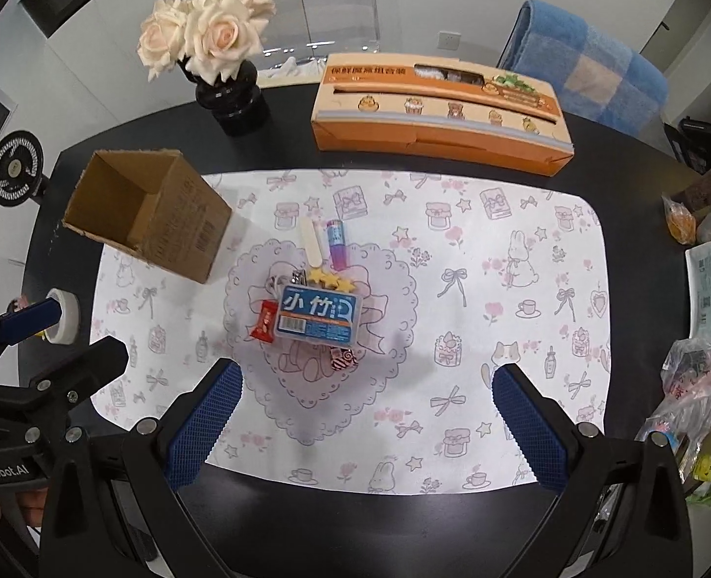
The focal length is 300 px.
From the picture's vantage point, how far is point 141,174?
1.010ft

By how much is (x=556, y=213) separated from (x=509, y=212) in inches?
3.07

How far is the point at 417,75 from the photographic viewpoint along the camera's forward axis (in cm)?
31.2

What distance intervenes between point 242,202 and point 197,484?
39.5 centimetres

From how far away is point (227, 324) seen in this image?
13.50 inches

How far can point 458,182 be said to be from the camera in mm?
354

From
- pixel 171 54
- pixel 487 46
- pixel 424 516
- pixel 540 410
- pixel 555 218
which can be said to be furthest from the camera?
pixel 487 46

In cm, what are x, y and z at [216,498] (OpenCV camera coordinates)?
(-19.2, 28.7, 30.5)

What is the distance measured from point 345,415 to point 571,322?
303 mm

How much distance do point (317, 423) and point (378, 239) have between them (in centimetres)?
22.4

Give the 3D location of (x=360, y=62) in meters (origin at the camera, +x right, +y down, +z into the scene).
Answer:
(0.004, -0.301, 0.321)

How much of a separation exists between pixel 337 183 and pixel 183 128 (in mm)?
319

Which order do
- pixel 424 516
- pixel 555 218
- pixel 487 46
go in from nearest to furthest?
1. pixel 424 516
2. pixel 555 218
3. pixel 487 46

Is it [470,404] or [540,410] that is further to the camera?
[470,404]

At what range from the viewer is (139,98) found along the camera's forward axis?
1.063 metres

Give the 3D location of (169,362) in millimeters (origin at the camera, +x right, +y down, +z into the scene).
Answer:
(-249, 100, 340)

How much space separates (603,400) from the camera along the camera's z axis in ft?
0.949

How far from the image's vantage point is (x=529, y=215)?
0.340 m

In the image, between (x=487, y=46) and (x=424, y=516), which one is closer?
(x=424, y=516)

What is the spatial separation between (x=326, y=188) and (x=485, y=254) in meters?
0.211

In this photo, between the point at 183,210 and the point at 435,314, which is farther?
the point at 435,314

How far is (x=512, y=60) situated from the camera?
43.5 centimetres

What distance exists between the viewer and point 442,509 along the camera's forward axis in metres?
0.287
